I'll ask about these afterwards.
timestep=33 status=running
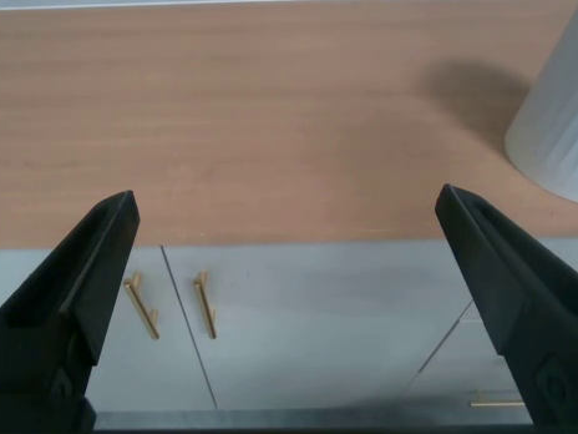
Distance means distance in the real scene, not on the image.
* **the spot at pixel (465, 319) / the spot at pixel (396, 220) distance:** 301 millimeters
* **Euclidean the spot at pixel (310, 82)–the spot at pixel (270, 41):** 144 millimeters
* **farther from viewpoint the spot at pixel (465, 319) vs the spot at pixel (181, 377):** The spot at pixel (181, 377)
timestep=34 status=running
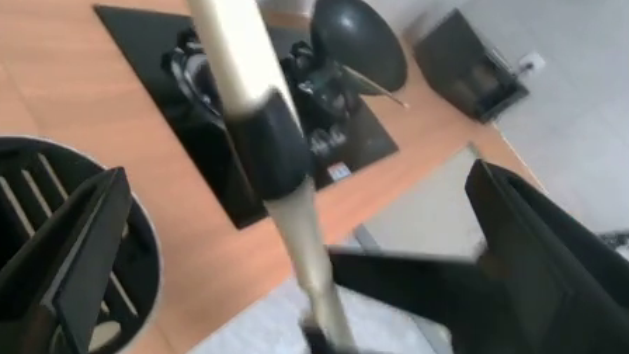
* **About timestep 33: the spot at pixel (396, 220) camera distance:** 434 millimeters
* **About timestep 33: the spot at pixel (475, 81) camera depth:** 635 millimeters
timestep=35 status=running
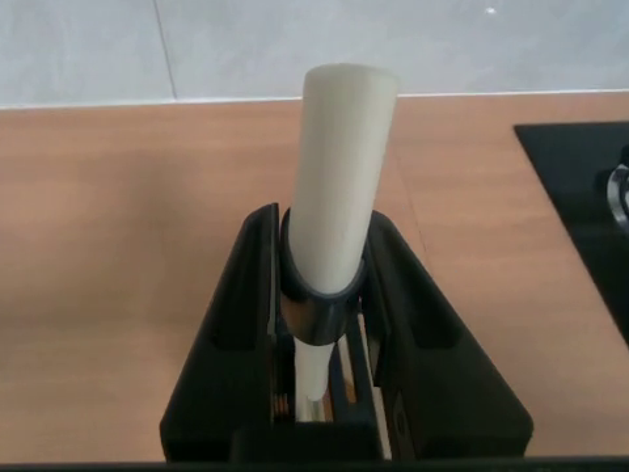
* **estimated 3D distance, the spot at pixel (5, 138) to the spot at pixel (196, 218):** 293 millimeters
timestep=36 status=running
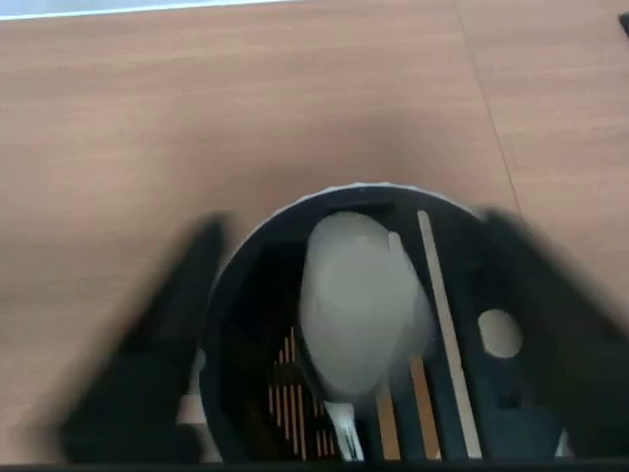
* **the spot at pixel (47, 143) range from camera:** 422 millimeters
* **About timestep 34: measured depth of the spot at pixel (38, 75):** 521 millimeters
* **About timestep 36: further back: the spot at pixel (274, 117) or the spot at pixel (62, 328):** The spot at pixel (274, 117)
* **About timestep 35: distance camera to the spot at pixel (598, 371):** 444 millimeters
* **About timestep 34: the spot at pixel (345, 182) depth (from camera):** 823 millimeters
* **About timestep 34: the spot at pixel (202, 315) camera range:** 481 millimeters
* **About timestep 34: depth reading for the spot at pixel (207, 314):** 485 millimeters
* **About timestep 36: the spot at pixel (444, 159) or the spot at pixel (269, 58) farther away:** The spot at pixel (269, 58)
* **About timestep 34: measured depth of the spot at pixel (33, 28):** 544 millimeters
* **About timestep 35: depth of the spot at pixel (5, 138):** 547 millimeters
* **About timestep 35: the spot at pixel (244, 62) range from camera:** 619 millimeters
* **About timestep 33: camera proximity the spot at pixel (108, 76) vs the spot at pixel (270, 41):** The spot at pixel (108, 76)
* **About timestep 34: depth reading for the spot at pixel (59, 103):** 526 millimeters
